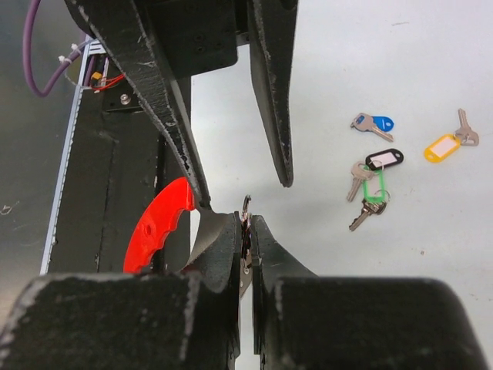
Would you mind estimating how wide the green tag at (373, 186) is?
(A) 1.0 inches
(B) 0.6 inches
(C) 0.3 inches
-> (A)
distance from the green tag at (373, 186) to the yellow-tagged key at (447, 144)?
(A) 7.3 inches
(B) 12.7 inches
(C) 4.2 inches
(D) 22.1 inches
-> (C)
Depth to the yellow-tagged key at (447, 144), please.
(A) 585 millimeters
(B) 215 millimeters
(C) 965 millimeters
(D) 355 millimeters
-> (D)
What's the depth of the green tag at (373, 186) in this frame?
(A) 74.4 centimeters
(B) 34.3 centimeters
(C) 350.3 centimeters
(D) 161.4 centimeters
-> (B)
